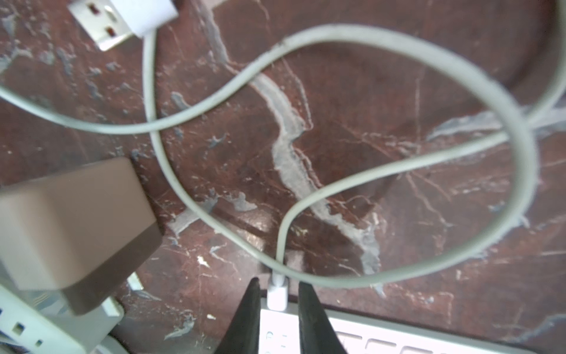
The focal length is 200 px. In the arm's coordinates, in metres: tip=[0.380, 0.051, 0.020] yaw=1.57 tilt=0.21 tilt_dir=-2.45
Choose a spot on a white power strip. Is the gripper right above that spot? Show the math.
White power strip: pixel (366, 336)
Spot straight below the gripper: (280, 282)
Error right in the image ~ 0.045 m
Error up in the image ~ -0.028 m
Image right, in the arm's axes = (cos(yaw), sin(yaw)) = (cos(1.57), sin(1.57)) = (0.001, 1.000)
Image up, in the arm's axes = (-sin(yaw), cos(yaw)) = (-1.000, 0.001)
Move = error right * image right + error up * image up = 0.045 * (0.001, 1.000) + (-0.028) * (-1.000, 0.001) = (0.028, 0.045) m
Target = tip + move = (0.380, 0.051) + (0.028, 0.045) = (0.408, 0.096) m
Length of the move = sqrt(0.028**2 + 0.045**2) = 0.053 m
Lined up (within 0.02 m)? 0.053 >= 0.02, so no
